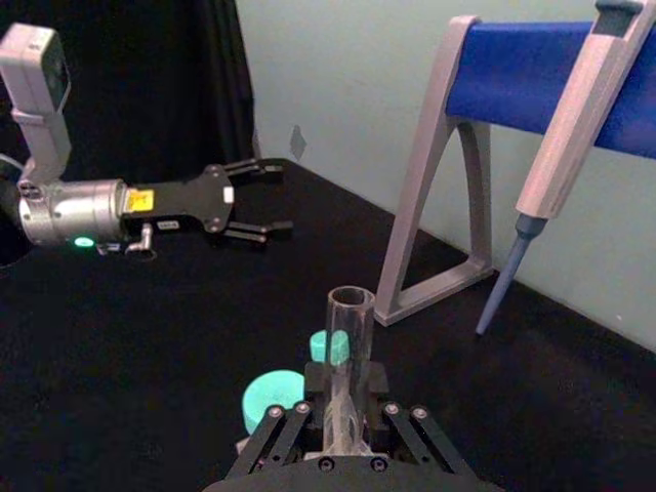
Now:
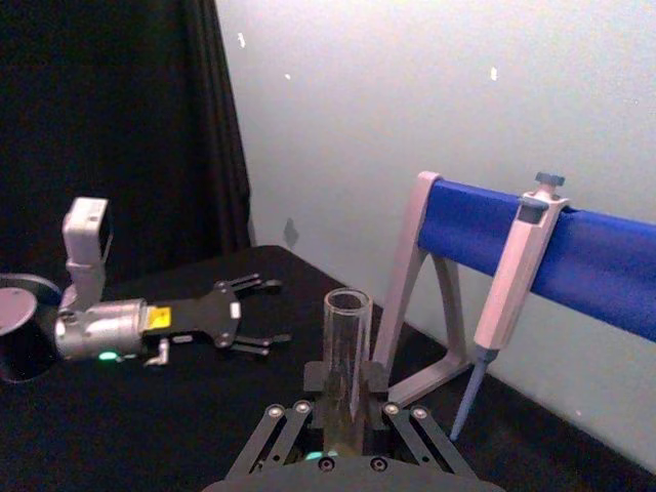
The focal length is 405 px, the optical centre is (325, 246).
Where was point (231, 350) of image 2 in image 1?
[223, 236]
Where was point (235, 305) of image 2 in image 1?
[228, 190]
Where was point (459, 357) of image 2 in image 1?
[483, 260]
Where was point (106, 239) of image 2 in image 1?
[61, 87]
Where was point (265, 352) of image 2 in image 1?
[263, 239]
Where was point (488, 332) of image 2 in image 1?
[535, 197]
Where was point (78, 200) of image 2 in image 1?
[17, 25]
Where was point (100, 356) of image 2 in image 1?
[75, 241]
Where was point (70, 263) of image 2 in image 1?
[16, 113]
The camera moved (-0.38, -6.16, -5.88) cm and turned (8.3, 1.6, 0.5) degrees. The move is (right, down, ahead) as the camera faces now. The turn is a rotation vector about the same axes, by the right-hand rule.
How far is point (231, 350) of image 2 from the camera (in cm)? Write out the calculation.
Same point in image 1: (223, 236)
Lens distortion: small
Corrected for the turn = (223, 236) rotated by (-8.3, -1.6, -0.5) degrees = (210, 296)
Shift in y = 296 - 350 = -54 px
Pixels from centre = 296 - 246 = 50 px
Depth = (focal length · move down - pixels from centre · move ahead) / shift = (405 · (-6.16) - 50 · (-5.88)) / (-54) = (-2494.8 - (-294)) / (-54) = -2200.8 / (-54) = 40.8 cm
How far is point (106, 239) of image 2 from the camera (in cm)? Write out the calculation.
Same point in image 1: (61, 87)
Lens distortion: small
Corrected for the turn = (61, 87) rotated by (-8.3, -1.6, -0.5) degrees = (56, 152)
Shift in y = 152 - 239 = -87 px
Pixels from centre = 152 - 246 = -94 px
Depth = (focal length · move down - pixels from centre · move ahead) / shift = (405 · (-6.16) - (-94) · (-5.88)) / (-87) = (-2494.8 - 552.72) / (-87) = -3047.52 / (-87) = 35.0 cm
